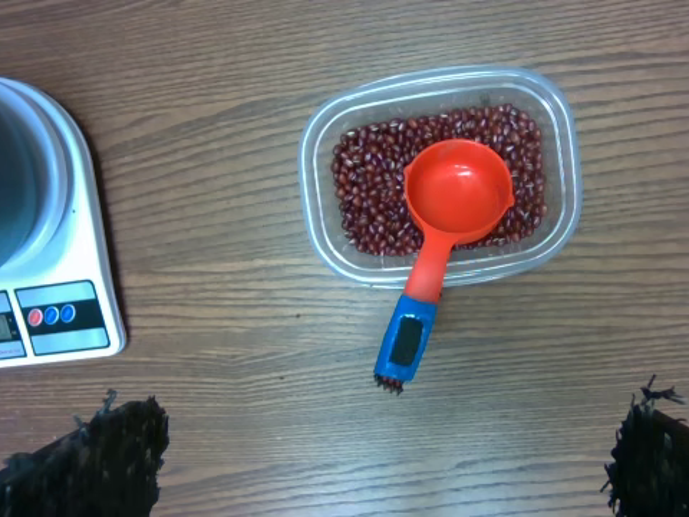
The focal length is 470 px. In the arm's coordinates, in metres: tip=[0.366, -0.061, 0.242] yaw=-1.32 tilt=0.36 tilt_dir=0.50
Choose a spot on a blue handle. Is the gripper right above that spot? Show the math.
Blue handle: pixel (405, 339)
Where the gripper would land: (425, 295)
Offset right in the picture ≈ -0.010 m
Offset up in the picture ≈ -0.023 m
Picture right, in the arm's axes = (cos(yaw), sin(yaw)) = (cos(-1.32), sin(-1.32)) = (0.248, -0.969)
Picture up, in the arm's axes = (-sin(yaw), cos(yaw)) = (0.969, 0.248)
Move = offset right · picture right + offset up · picture up = -0.010 · (0.248, -0.969) + (-0.023) · (0.969, 0.248) = (-0.025, 0.004) m
New position = tip + move = (0.366, -0.061) + (-0.025, 0.004) = (0.341, -0.057) m
Length of the move = √((-0.025)² + 0.004²) = 0.025 m
Lined up (within 0.02 m)? 0.025 ≥ 0.02, so no
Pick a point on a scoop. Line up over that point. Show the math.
Scoop: pixel (460, 180)
Where the gripper would land: (425, 295)
Offset right in the picture ≈ 0.019 m
Offset up in the picture ≈ 0.066 m
Picture right, in the arm's axes = (cos(yaw), sin(yaw)) = (cos(-1.32), sin(-1.32)) = (0.248, -0.969)
Picture up, in the arm's axes = (-sin(yaw), cos(yaw)) = (0.969, 0.248)
Move = offset right · picture right + offset up · picture up = 0.019 · (0.248, -0.969) + 0.066 · (0.969, 0.248) = (0.069, -0.002) m
New position = tip + move = (0.366, -0.061) + (0.069, -0.002) = (0.435, -0.063) m
Length of the move = √(0.069² + (-0.002)²) = 0.069 m
Lined up before the move (within 0.02 m)? 0.069 ≥ 0.02, so no
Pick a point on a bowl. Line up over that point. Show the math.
Bowl: pixel (418, 94)
Where the gripper would land: (425, 295)
Offset right in the picture ≈ -0.006 m
Offset up in the picture ≈ 0.115 m
Picture right, in the arm's axes = (cos(yaw), sin(yaw)) = (cos(-1.32), sin(-1.32)) = (0.248, -0.969)
Picture up, in the arm's axes = (-sin(yaw), cos(yaw)) = (0.969, 0.248)
Move = offset right · picture right + offset up · picture up = -0.006 · (0.248, -0.969) + 0.115 · (0.969, 0.248) = (0.110, 0.034) m
New position = tip + move = (0.366, -0.061) + (0.110, 0.034) = (0.476, -0.027) m
Length of the move = √(0.110² + 0.034²) = 0.115 m
Lined up before the move (within 0.02 m)? 0.115 ≥ 0.02, so no
